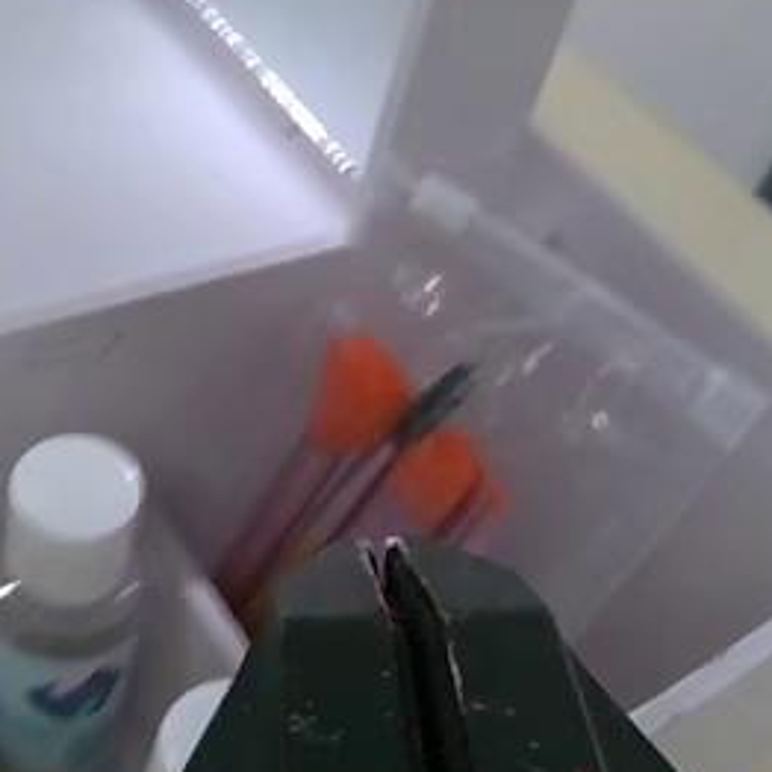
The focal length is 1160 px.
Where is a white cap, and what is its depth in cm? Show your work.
Position in the image: (81, 487)
Opposite edges: (68, 606), (81, 436)
Apparent span = sqrt((81 - 68)^2 + (606 - 436)^2) = 170 px
Actual span ≈ 3.0 cm
Distance from the camera = focal length * actual span / apparent span = 1160 * 3.0 / 170 = 20.5 cm
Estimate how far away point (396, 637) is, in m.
0.08
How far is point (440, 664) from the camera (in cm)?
7.2
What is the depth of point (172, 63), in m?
0.30
